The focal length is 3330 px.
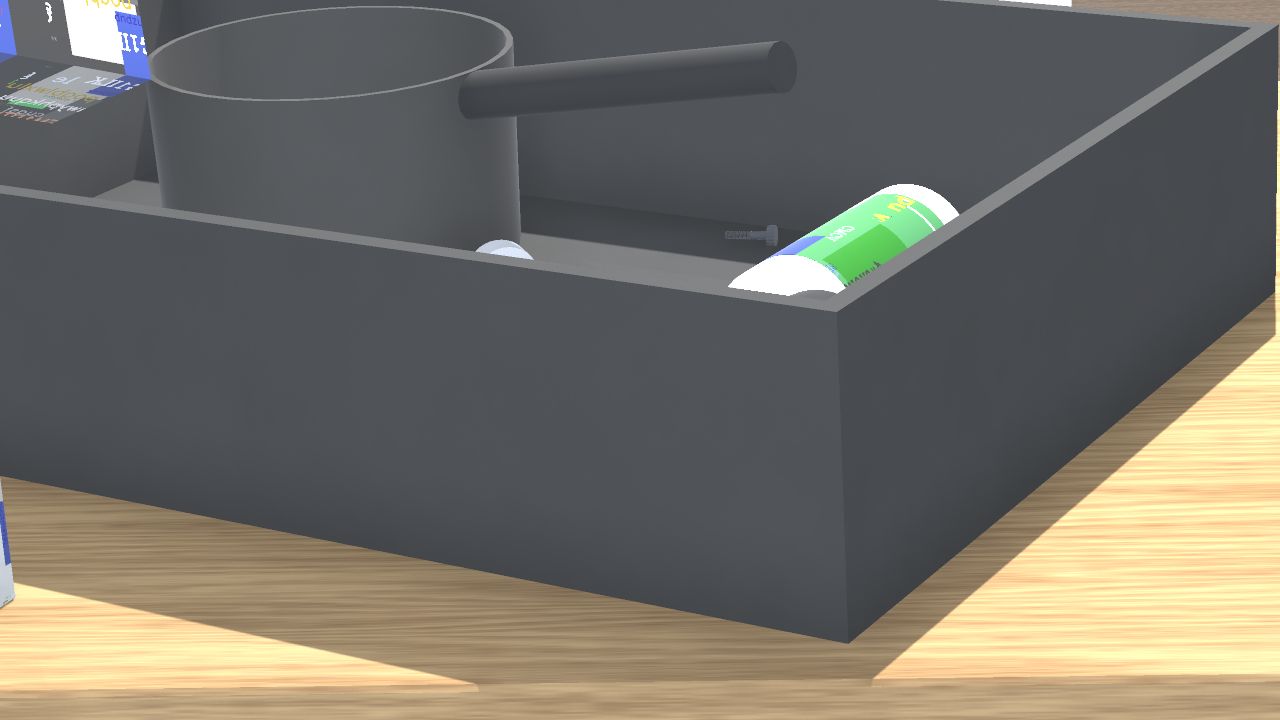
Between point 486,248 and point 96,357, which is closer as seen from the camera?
point 96,357

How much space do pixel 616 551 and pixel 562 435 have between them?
0.04m

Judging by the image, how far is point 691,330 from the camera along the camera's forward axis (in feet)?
3.70

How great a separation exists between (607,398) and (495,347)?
0.05 m

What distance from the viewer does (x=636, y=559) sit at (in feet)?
3.84

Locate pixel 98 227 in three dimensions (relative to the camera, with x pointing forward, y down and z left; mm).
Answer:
(1256, -50, 204)

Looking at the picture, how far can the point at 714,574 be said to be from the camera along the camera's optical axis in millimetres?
1156

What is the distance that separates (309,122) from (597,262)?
15.9 centimetres

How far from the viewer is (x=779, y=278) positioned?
1.33 m

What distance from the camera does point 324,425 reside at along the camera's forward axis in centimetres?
122.8

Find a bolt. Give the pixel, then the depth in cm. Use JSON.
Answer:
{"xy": [756, 235], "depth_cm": 154.1}

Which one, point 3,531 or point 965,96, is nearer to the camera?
point 3,531

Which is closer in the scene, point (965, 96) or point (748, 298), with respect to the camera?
point (748, 298)

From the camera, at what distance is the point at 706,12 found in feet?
5.09

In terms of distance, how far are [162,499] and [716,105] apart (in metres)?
0.40

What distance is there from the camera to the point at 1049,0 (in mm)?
4718

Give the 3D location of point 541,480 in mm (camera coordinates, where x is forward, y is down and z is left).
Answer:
(1183, 43, 35)

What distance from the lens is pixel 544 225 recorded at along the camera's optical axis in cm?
159.1
